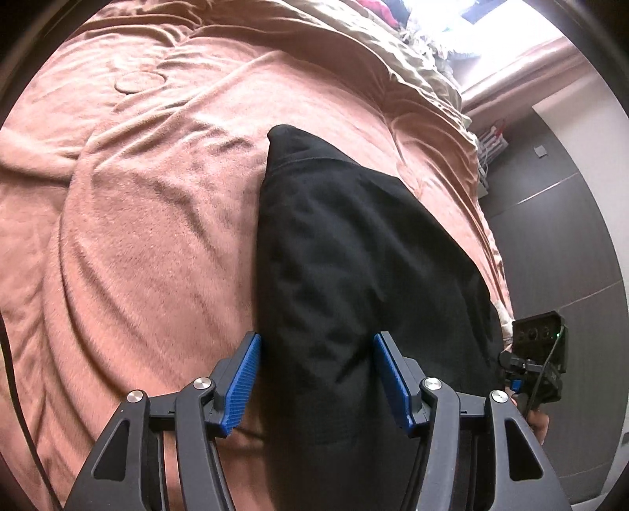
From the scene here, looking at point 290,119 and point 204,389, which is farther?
point 290,119

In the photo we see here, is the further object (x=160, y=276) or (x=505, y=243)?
(x=505, y=243)

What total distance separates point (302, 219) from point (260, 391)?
0.096 m

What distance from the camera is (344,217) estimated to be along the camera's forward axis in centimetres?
13.6

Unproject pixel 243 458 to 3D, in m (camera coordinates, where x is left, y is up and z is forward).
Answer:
(0.039, -0.101, 0.098)

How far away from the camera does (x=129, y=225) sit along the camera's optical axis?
0.106 m

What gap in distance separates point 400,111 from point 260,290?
0.503m

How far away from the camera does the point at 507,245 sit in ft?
3.714

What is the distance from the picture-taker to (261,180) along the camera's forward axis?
6.74 inches

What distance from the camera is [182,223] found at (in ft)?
0.416

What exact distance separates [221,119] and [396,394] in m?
0.228

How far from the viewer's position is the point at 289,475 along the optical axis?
0.092 metres

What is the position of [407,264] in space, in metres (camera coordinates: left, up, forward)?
(-0.057, 0.004, 0.144)

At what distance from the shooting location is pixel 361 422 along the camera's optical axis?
0.331 feet

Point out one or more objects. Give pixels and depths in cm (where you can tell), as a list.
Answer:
- pinkish-brown bedspread [138, 236]: 10.8 cm
- dark wall panel [558, 236]
- black garment [354, 275]: 12.5 cm
- beige duvet [393, 51]

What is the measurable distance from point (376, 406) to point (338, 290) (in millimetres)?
64

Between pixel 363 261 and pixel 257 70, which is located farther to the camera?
pixel 257 70

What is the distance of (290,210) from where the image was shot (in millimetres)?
129
